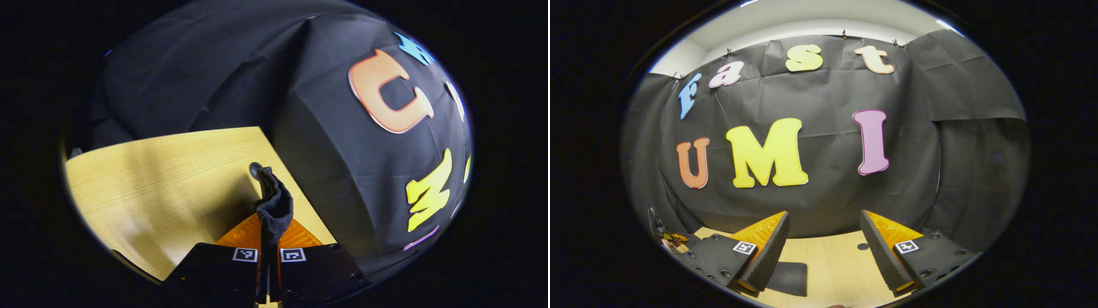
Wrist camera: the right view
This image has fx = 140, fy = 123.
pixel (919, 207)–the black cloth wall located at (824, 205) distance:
61.4 centimetres.
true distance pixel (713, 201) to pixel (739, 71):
95.0 centimetres.
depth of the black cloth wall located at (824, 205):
65.3 centimetres.
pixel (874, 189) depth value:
66.7 centimetres.
